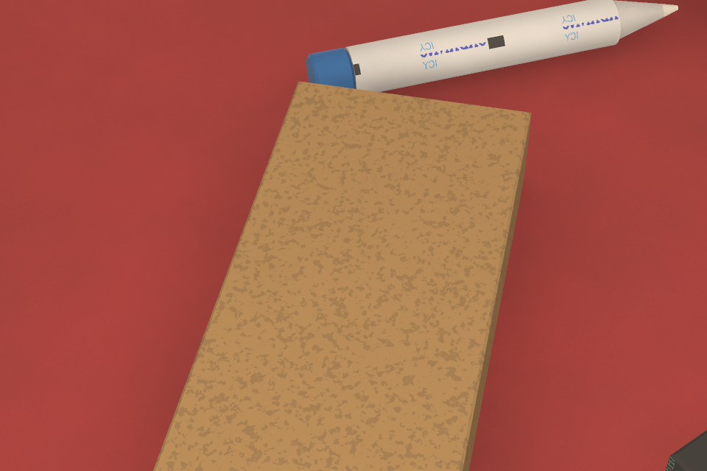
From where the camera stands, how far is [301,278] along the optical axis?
1.144 ft

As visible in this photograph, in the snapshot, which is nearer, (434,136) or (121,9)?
(434,136)

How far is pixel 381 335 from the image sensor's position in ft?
1.10

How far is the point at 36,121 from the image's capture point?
437 mm

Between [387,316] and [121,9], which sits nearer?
[387,316]

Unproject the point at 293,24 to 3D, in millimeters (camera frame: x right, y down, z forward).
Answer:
(-22, -77, 468)

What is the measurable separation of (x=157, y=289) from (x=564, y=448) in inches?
5.09

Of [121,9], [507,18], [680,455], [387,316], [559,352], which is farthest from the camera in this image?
[121,9]

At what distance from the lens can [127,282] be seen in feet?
1.28

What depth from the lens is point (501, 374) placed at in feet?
1.19

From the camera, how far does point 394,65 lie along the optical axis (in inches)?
16.97

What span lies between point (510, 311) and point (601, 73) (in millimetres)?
112

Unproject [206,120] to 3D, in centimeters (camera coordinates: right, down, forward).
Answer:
(-5.0, -3.9, 43.5)

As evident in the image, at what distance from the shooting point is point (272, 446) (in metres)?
0.31

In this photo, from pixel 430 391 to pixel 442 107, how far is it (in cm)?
10.4

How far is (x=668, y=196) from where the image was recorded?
40.8cm

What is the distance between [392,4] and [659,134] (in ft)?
0.37
